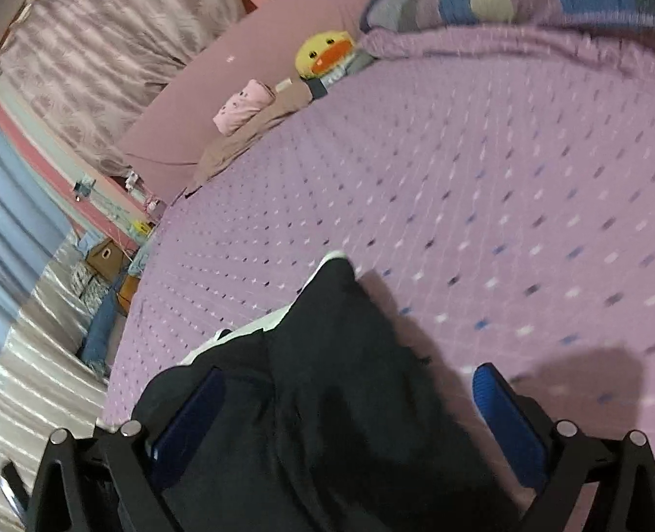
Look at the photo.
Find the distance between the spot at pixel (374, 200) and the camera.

That's 37.9 centimetres.

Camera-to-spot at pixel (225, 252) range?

Estimated at 57.7 centimetres.

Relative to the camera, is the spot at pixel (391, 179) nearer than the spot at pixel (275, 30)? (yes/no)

Yes

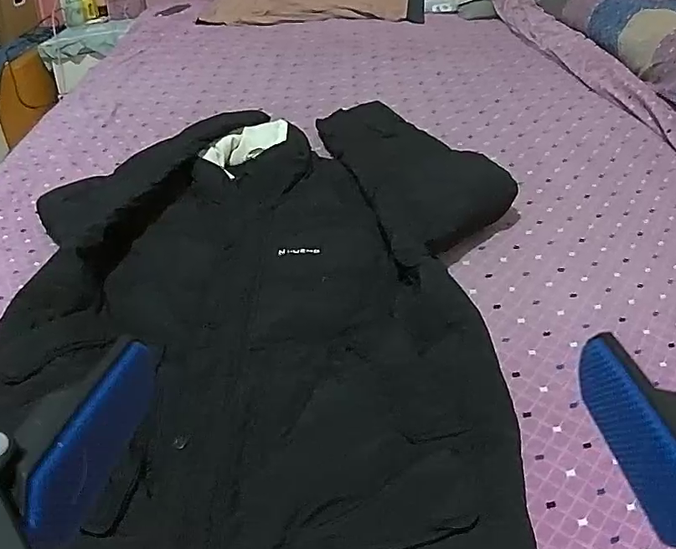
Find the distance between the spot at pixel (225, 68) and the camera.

That's 123.0 centimetres.

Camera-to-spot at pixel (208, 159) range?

Estimated at 78.8 centimetres.

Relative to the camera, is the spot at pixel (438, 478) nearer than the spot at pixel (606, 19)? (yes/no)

Yes

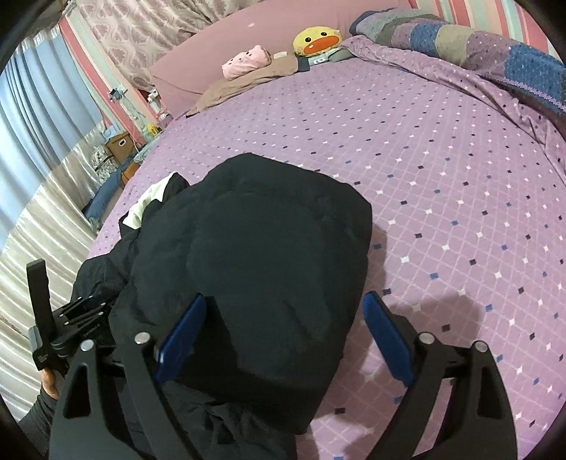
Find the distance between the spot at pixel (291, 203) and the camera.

That's 15.6 centimetres.

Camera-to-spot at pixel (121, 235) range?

Estimated at 38.1 centimetres.

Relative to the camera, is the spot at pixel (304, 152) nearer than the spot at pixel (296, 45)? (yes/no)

Yes

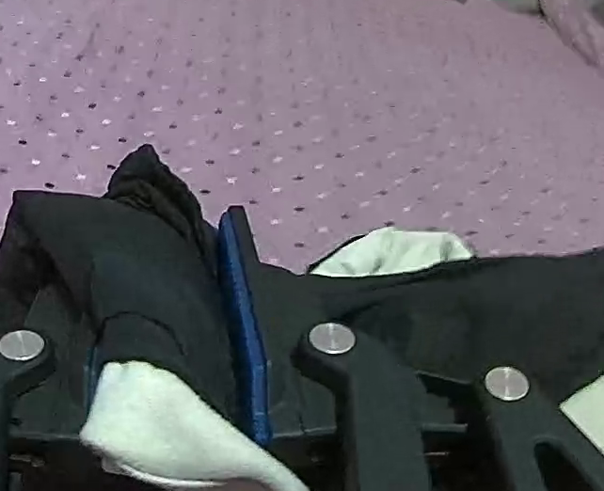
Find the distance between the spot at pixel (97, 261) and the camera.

That's 9.6 centimetres.

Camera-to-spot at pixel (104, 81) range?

Estimated at 68.2 centimetres.

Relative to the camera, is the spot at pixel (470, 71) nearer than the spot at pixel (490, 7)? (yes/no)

Yes

